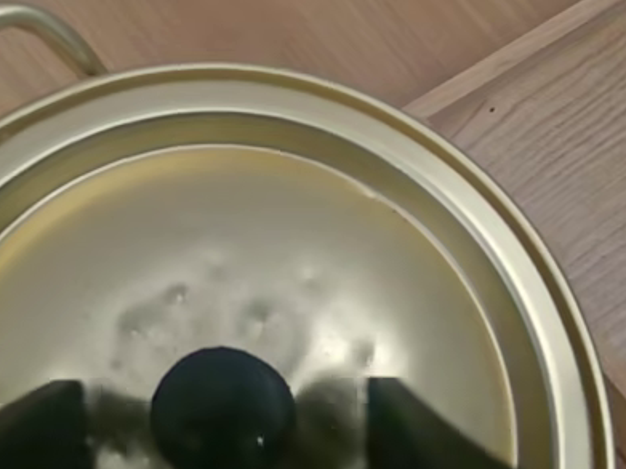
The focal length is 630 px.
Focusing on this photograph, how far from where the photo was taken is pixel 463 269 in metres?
0.153

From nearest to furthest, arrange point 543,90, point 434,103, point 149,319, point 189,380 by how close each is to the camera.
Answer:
point 189,380 → point 149,319 → point 434,103 → point 543,90

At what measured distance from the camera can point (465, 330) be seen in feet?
0.483

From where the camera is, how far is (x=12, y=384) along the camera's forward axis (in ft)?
0.426

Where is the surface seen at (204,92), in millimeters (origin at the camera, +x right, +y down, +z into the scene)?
(-27, -35, 153)

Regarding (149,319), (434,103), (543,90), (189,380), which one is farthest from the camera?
(543,90)

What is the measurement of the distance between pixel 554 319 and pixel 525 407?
0.072 feet

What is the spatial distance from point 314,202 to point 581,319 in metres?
0.069

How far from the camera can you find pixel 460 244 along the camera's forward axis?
154 millimetres

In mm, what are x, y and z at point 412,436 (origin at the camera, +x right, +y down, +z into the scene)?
(14, 29, 89)

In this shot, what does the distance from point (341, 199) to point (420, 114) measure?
0.253 feet

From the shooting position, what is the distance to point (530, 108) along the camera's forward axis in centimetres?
24.3

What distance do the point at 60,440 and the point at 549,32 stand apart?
218 millimetres

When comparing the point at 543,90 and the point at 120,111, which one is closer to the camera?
the point at 120,111

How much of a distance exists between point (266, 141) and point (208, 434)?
0.261 ft

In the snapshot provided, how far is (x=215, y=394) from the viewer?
0.106m

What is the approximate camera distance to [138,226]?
147 millimetres

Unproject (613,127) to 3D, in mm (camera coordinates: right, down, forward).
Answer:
(116, -41, 244)

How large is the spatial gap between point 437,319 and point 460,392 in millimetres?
17

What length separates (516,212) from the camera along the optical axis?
15.5cm

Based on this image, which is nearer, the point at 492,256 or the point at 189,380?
the point at 189,380

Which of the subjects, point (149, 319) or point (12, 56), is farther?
point (12, 56)

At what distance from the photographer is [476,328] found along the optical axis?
14.8cm
